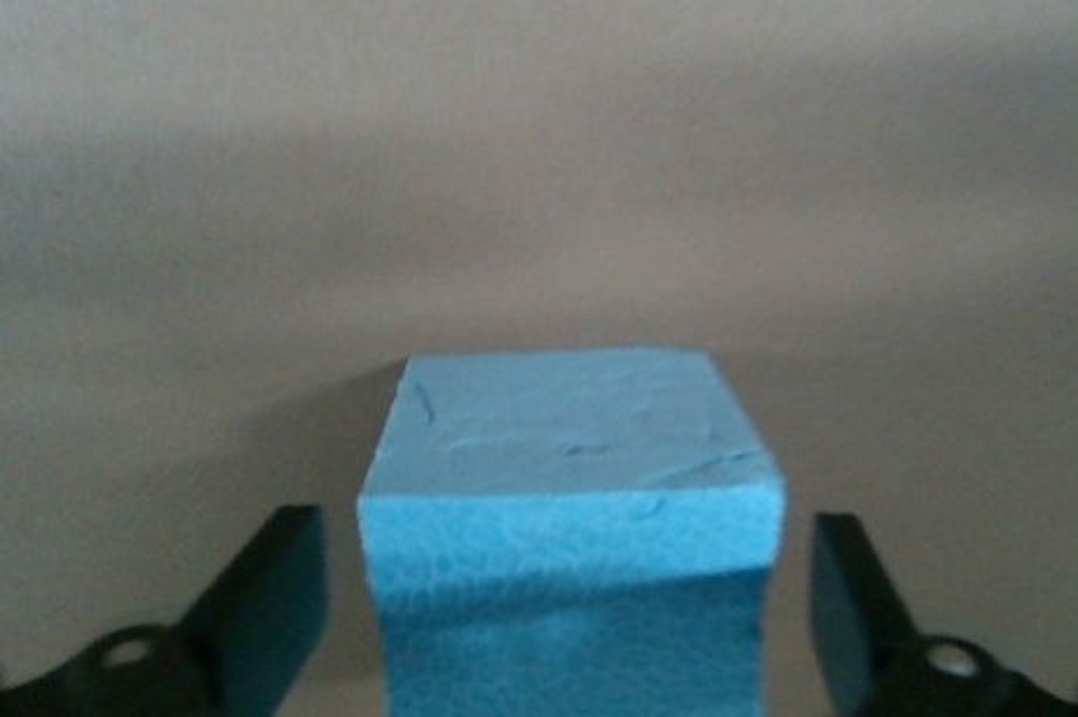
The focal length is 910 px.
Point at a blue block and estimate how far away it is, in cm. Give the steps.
Position in the image: (568, 511)
Opposite edges: (369, 565), (769, 565)
Size in the image = 769 - 369 = 400 px
Physical size ≈ 5.7 cm
Distance from the camera = focal length * physical size / size in the image = 910 * 5.7 / 400 = 13.0 cm
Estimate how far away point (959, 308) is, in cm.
18.4
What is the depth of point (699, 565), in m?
0.132
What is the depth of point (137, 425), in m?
0.167
